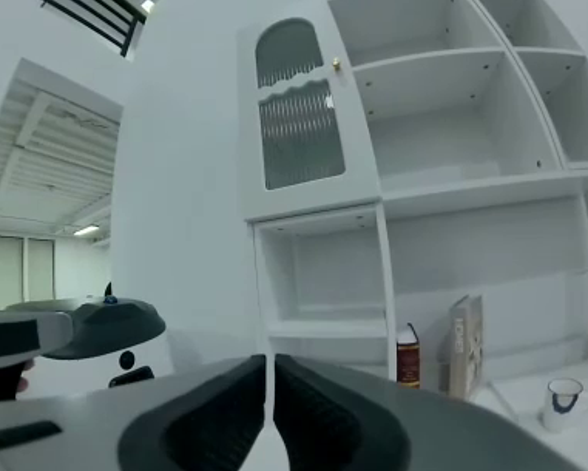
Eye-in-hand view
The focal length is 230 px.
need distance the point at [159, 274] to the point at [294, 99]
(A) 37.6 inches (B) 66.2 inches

(A)

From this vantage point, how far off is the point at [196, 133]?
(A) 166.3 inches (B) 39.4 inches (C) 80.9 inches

(B)

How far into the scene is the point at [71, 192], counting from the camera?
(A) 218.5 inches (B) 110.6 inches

(B)

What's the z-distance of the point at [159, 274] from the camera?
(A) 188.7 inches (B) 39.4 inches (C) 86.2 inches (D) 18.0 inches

(B)

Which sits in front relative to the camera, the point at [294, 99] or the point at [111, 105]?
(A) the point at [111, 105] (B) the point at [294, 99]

(B)

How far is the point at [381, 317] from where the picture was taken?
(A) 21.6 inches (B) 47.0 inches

(A)

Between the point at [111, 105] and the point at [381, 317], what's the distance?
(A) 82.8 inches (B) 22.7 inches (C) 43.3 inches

(A)

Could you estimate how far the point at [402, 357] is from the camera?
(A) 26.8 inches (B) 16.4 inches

(B)

